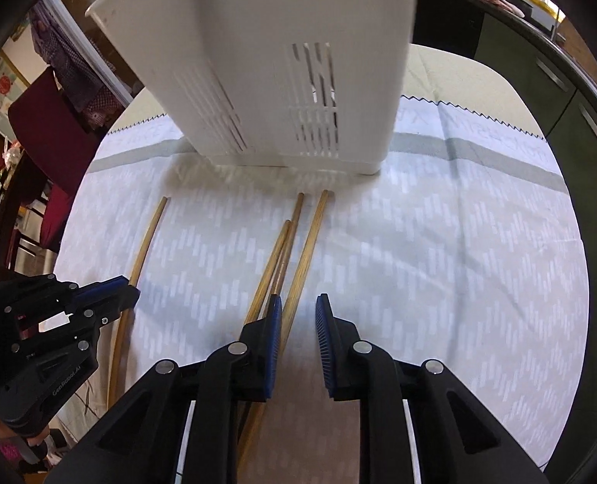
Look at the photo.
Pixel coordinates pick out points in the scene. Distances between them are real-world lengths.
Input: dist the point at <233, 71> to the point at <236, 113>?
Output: 31 millimetres
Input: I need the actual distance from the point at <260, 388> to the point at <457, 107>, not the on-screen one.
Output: 262 millimetres
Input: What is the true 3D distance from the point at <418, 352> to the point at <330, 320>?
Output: 62 millimetres
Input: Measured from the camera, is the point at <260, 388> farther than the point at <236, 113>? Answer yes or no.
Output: no
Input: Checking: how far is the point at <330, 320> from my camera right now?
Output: 98 millimetres
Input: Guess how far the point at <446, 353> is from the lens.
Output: 107 millimetres
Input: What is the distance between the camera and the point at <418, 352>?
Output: 111 millimetres
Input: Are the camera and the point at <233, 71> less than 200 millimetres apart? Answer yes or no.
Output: yes
